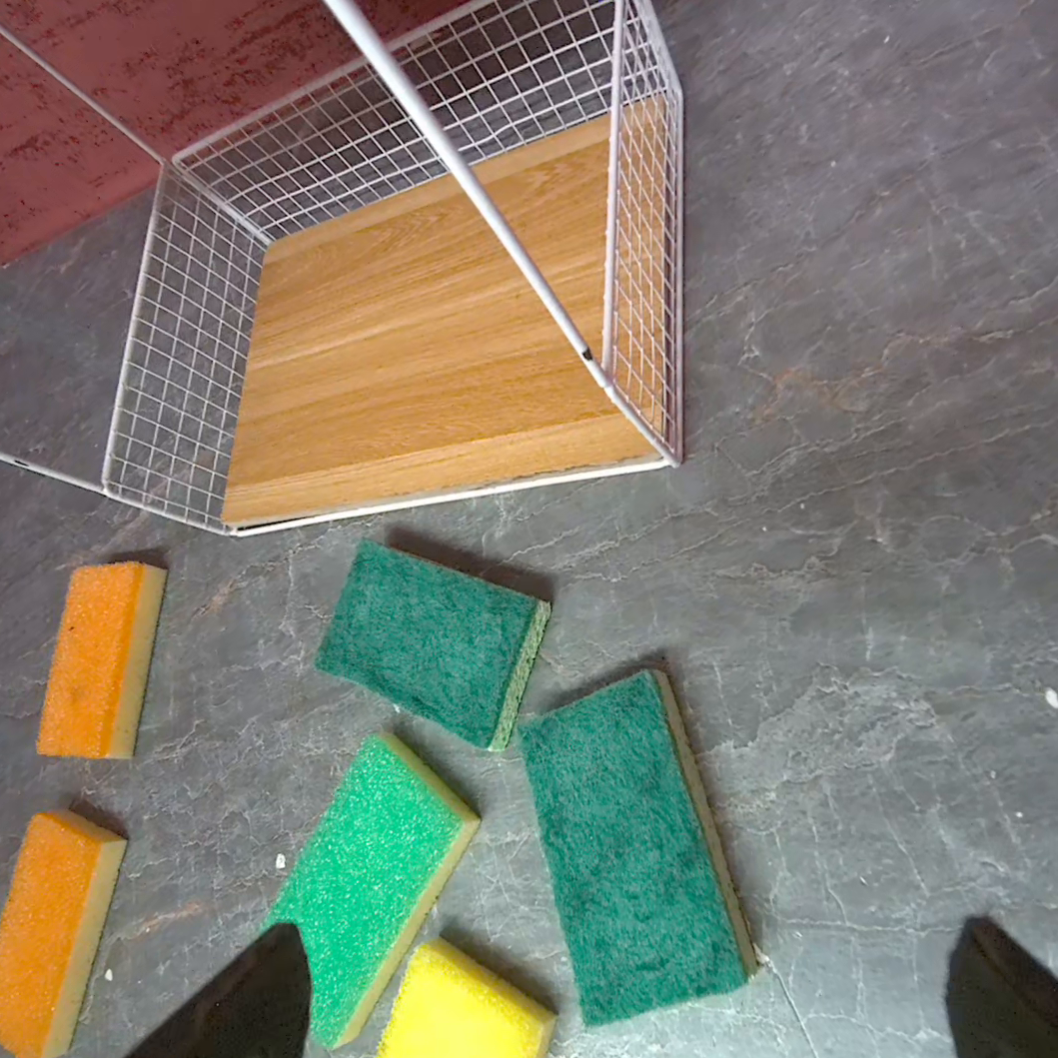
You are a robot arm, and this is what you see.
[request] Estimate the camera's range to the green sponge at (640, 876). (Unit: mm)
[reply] 264 mm
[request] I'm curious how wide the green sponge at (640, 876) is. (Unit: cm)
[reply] 7.1 cm
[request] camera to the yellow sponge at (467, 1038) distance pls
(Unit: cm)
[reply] 27.9 cm
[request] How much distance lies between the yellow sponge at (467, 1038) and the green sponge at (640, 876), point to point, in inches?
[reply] 3.9 in
